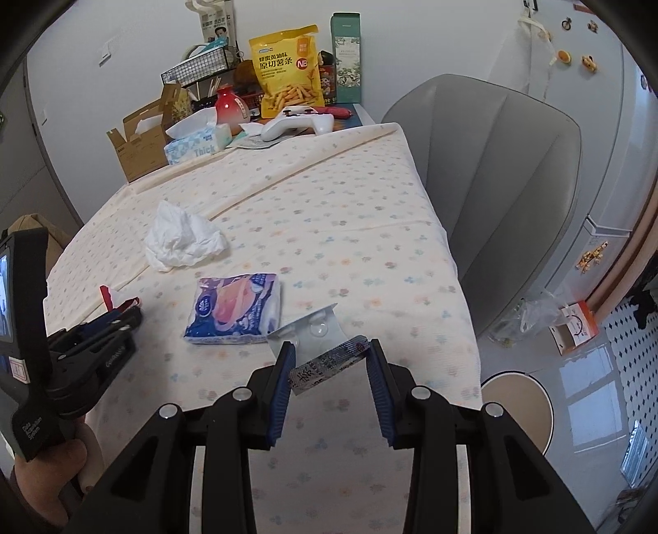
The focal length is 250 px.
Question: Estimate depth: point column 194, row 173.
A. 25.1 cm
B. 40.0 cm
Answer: B

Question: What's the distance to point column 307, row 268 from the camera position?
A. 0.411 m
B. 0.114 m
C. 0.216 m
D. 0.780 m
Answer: C

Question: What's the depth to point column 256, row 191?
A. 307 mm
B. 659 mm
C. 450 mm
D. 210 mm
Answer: A

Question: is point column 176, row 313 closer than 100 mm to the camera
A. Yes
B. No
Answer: B

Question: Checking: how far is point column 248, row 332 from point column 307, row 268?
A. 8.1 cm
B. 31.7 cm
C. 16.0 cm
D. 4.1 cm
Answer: A

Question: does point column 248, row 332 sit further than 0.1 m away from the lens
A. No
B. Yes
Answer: B

